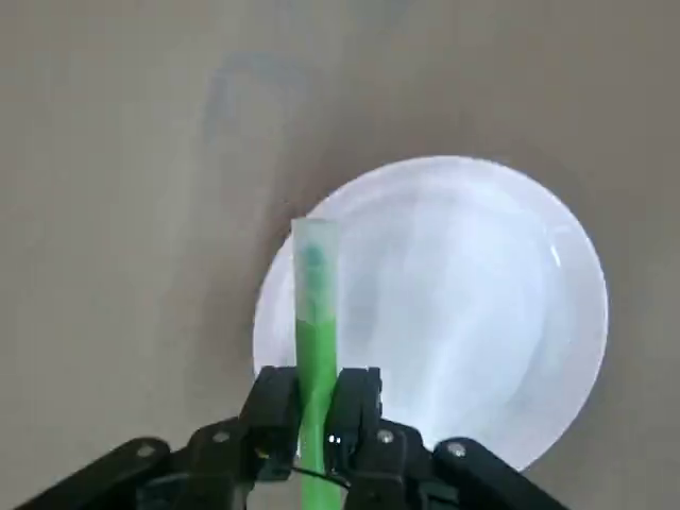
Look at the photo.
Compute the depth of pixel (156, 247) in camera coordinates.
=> 20.2 cm.
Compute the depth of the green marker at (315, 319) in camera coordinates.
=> 12.5 cm.
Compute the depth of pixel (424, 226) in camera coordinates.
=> 20.7 cm.
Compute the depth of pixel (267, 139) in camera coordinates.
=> 19.9 cm.
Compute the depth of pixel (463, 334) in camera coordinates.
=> 22.1 cm.
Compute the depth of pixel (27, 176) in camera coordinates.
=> 19.0 cm.
